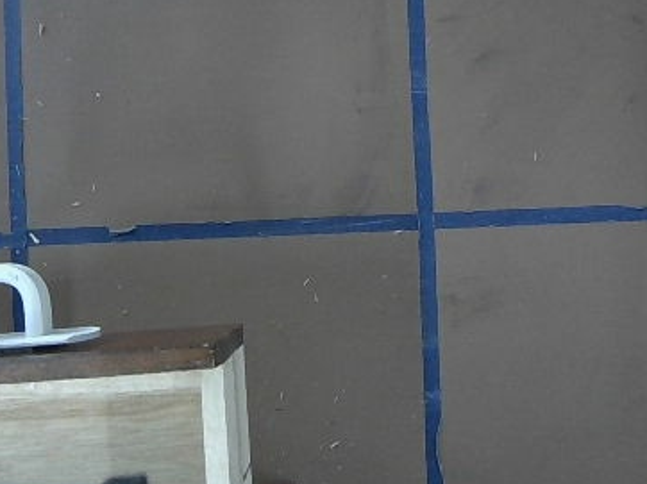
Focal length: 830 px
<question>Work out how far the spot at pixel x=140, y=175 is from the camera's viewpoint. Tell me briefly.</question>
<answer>The camera is 498 mm from the spot at pixel x=140, y=175.</answer>
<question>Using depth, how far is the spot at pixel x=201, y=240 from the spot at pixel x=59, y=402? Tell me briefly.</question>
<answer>They're about 147 mm apart.</answer>
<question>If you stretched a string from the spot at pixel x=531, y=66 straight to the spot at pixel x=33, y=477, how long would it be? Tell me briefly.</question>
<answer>They're about 346 mm apart.</answer>
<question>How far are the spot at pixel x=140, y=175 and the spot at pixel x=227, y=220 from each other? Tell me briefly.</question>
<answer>My estimate is 59 mm.</answer>
